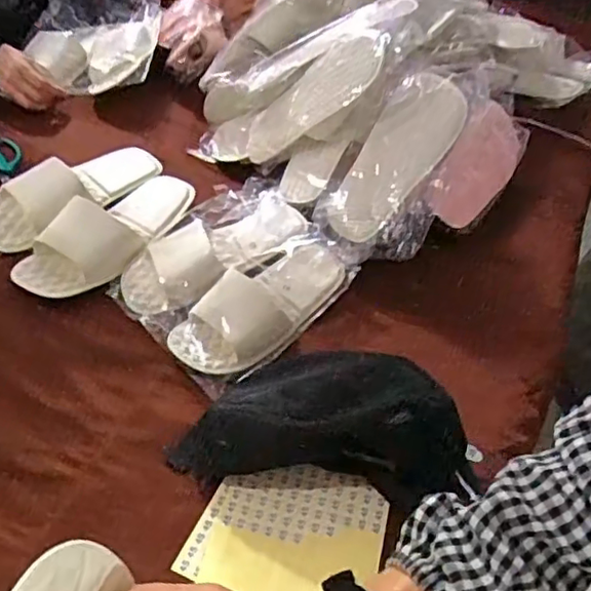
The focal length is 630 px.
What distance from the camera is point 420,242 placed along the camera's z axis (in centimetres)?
80.3

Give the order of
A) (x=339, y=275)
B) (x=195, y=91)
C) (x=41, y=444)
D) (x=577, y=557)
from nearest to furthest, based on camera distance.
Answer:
(x=577, y=557), (x=41, y=444), (x=339, y=275), (x=195, y=91)

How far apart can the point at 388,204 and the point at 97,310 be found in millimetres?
378

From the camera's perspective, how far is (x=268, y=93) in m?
0.915

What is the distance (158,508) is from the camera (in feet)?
1.993

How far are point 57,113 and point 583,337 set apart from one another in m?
1.087

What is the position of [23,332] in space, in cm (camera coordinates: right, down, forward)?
(-32.2, 4.5, 74.9)

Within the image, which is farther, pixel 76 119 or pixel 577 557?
pixel 76 119

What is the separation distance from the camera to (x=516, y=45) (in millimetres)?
1061

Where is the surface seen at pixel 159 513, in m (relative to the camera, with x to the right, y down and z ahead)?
(-0.132, 0.211, 0.606)

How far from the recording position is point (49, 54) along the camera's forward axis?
1075mm

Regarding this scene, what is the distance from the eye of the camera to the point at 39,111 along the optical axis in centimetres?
103.4

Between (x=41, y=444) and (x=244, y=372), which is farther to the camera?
(x=244, y=372)

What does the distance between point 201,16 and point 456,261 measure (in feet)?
2.085

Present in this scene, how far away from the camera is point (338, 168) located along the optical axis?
2.802 feet

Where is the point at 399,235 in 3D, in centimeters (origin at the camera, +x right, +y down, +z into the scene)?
(13.0, -7.5, 78.9)

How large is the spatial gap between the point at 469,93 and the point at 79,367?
1.930 feet

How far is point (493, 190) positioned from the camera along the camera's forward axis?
2.893 ft

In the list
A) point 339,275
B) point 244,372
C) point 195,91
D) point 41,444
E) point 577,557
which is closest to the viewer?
point 577,557

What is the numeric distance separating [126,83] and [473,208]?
23.07 inches

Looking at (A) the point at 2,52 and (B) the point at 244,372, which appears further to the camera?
(A) the point at 2,52

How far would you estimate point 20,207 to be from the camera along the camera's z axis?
2.733ft

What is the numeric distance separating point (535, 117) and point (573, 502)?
2.748 feet
